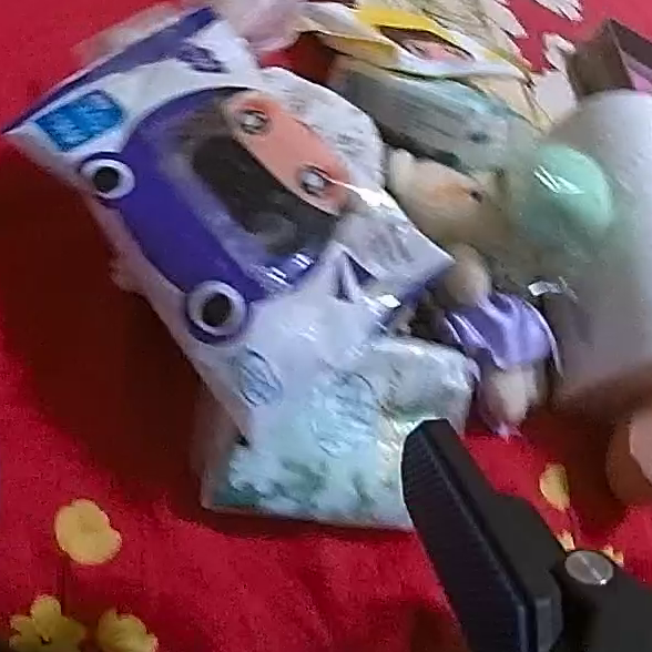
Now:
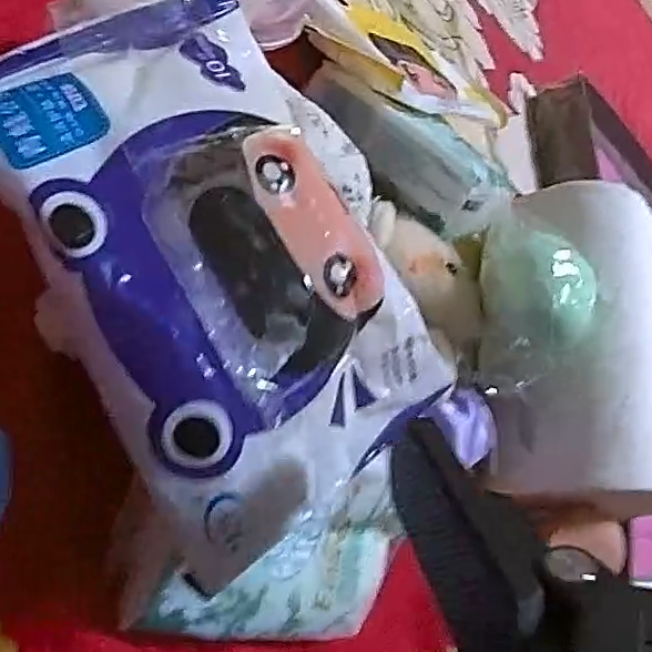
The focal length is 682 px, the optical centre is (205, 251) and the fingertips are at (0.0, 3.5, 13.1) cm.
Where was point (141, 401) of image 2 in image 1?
[173, 292]
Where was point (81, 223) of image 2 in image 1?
[112, 176]
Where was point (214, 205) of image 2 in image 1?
[208, 149]
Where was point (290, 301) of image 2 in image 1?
[275, 204]
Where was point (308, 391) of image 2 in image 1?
[307, 270]
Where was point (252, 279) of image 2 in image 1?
[242, 193]
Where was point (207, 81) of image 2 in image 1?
[197, 72]
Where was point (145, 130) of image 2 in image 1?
[152, 111]
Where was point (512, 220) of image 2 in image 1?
[519, 142]
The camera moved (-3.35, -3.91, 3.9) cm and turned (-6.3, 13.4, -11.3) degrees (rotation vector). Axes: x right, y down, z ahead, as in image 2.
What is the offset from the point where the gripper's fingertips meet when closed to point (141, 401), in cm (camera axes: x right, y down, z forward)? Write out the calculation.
Match in image 1: (173, 292)
Lens distortion: small
Without the rotation = (173, 292) rotated by (6.3, -13.4, 11.3) degrees = (9, 194)
Shift in y = 194 - 401 = -207 px
Pixels from centre = 194 - 251 = -57 px
Depth = (focal length * move down - pixels from centre * move ahead) / shift = (682 * (-3.91) - (-57) * 3.9) / (-207) = (-2666.62 - (-222.3)) / (-207) = -2444.32 / (-207) = 11.8 cm
Right of the camera = (x - centre x) * depth / focal length = (141 - 205) * 11.8 / 682 = -1.1 cm
Down from the camera = (y - centre y) * depth / focal length = (401 - 251) * 11.8 / 682 = 2.6 cm
From the fingertips = (right, down, depth) - fingertips = (-1.1, 2.6, 11.8) - (0.0, 3.5, 13.1) = (-1.1, -0.9, -1.3) cm
Would closing now pinch that exact spot? maybe
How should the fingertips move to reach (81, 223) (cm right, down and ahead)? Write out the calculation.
Match in image 1: (112, 176)
Lens distortion: small
Without the rotation = (112, 176) rotated by (6.3, -13.4, 11.3) degrees = (-36, 57)
Shift in y = 57 - 223 = -166 px
Pixels from centre = 57 - 251 = -194 px
Depth = (focal length * move down - pixels from centre * move ahead) / shift = (682 * (-3.91) - (-194) * 3.9) / (-166) = (-2666.62 - (-756.6)) / (-166) = -1910.02 / (-166) = 11.5 cm
Right of the camera = (x - centre x) * depth / focal length = (81 - 205) * 11.5 / 682 = -2.1 cm
Down from the camera = (y - centre y) * depth / focal length = (223 - 251) * 11.5 / 682 = -0.5 cm
From the fingertips = (right, down, depth) - fingertips = (-2.1, -0.5, 11.5) - (0.0, 3.5, 13.1) = (-2.1, -4.0, -1.6) cm
Would closing now pinch that exact spot? no
